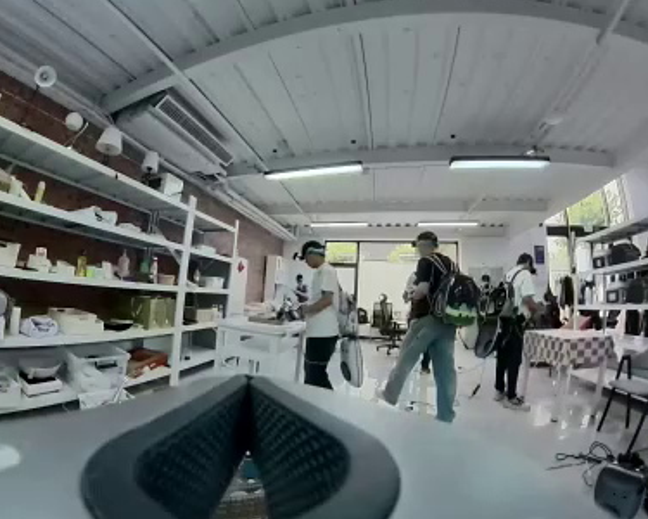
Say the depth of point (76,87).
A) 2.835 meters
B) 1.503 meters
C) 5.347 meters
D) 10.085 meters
B
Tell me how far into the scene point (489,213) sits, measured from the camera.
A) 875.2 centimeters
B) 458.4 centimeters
B
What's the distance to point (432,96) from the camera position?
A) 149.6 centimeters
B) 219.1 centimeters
B
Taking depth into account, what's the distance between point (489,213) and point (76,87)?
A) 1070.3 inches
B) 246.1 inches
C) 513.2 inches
B
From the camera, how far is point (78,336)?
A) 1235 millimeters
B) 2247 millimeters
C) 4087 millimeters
A
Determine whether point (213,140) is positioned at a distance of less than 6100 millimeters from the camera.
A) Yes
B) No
A
